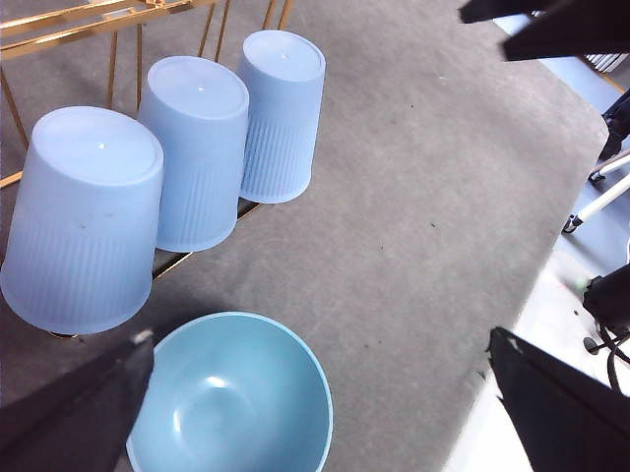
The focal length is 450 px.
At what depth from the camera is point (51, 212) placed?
20.9 centimetres

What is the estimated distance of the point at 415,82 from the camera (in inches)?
24.82

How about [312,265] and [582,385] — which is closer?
[582,385]

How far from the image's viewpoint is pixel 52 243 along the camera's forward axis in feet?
0.718

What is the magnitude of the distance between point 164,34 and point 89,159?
1.129 feet

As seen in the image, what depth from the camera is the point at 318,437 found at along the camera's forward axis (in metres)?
0.279

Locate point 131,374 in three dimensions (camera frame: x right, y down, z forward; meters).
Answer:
(-0.046, 0.033, 0.107)

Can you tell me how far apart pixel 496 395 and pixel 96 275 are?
1.138 feet

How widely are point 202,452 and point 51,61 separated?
37.0 centimetres

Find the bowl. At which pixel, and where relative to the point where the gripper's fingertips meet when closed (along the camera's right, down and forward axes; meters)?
(232, 394), offset (-0.063, 0.081, 0.188)

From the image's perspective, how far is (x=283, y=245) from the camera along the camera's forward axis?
40.6cm

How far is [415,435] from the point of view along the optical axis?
0.360m

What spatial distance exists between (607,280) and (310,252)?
338 mm

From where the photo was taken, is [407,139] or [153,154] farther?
[407,139]

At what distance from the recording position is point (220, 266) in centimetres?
37.1

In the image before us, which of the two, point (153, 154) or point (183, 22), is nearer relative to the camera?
point (153, 154)

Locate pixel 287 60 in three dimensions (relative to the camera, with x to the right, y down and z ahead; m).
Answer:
(-0.023, -0.119, 0.302)

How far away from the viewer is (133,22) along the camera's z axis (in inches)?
9.19
